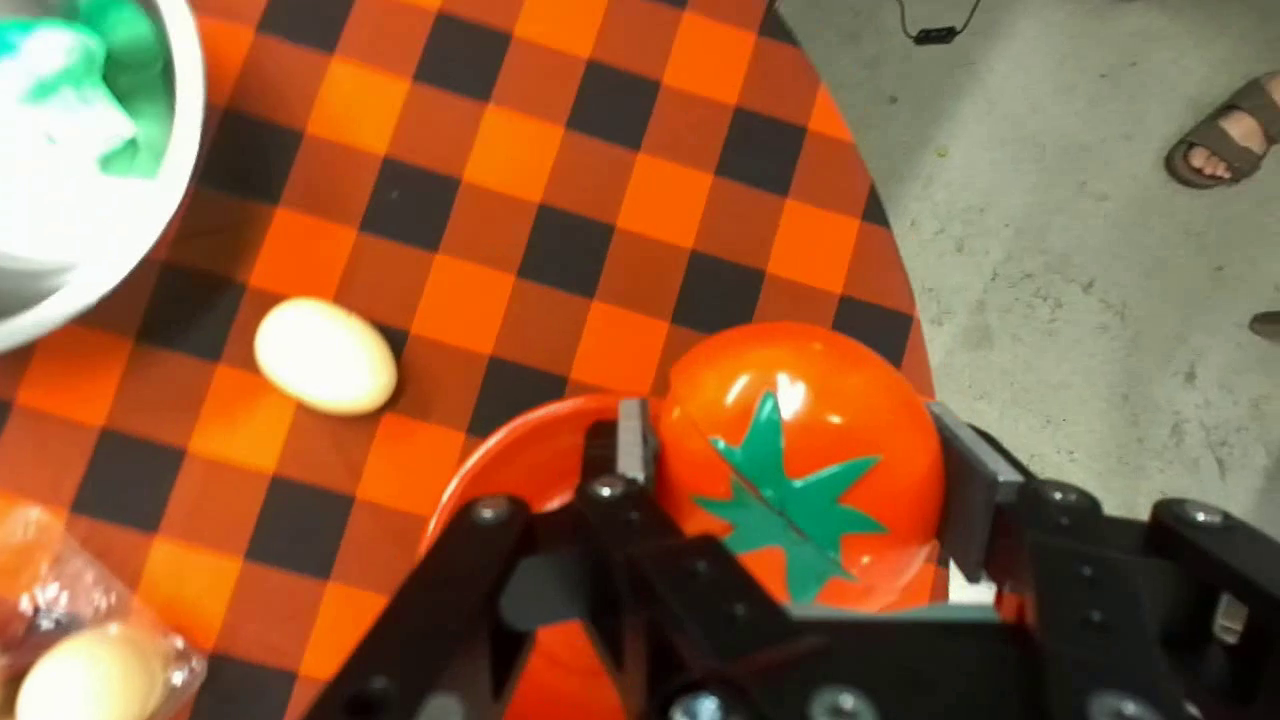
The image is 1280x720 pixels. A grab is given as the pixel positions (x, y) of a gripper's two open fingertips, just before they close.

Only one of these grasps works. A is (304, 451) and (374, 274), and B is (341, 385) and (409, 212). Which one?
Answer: A

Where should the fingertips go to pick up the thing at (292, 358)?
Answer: [[301, 422], [378, 300]]

